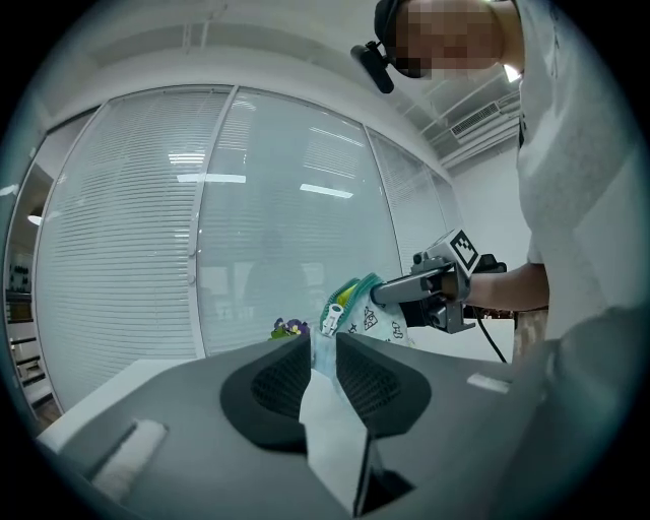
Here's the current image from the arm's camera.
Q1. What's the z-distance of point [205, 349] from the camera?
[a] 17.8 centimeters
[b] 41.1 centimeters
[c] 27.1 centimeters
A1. [b]

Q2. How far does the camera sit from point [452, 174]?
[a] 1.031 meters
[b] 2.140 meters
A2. [b]

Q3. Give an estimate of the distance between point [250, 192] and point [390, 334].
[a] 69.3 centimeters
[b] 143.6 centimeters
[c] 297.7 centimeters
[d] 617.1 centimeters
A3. [a]

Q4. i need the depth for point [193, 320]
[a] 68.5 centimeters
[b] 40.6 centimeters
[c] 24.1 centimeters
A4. [b]

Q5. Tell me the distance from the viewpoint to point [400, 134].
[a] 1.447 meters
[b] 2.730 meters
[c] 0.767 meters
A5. [a]

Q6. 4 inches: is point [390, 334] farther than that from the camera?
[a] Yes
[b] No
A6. [a]

